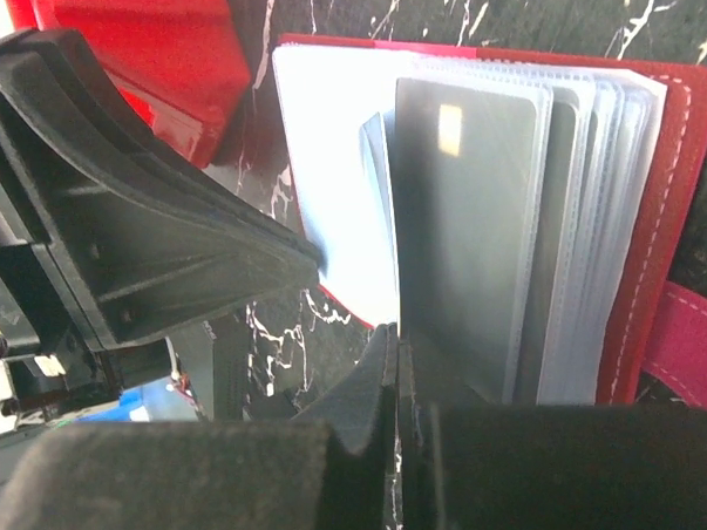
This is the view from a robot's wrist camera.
In the real scene, point (106, 307) and point (86, 208) are separated by 36 millimeters, point to point.
Measured from the camera, point (43, 299) is 179 millimeters away.
Of point (456, 94) and point (106, 307), the one with the larger depth is point (106, 307).
The camera sees point (148, 486) at a depth of 32 millimeters.
As the crow flies, point (572, 104) to point (148, 486) is 92 millimeters.
Between point (86, 208) and point (516, 162), the nearer to the camera turns out to be point (516, 162).
The vector from point (516, 162) to point (43, 299) has a length of 159 millimeters.
